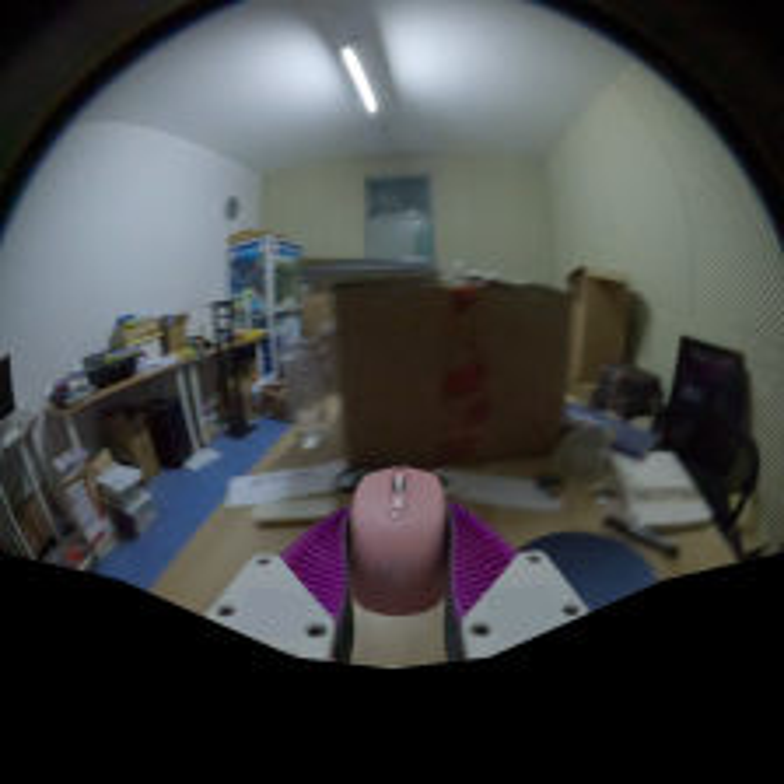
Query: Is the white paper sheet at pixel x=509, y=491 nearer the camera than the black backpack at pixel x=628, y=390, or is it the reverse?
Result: The white paper sheet, I think.
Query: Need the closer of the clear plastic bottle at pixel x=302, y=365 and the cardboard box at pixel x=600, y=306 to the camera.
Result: Closer: the clear plastic bottle
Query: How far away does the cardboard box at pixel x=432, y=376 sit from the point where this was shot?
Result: 18.9 inches from the camera.
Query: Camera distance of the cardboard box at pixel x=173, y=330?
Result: It's about 76.1 inches away.
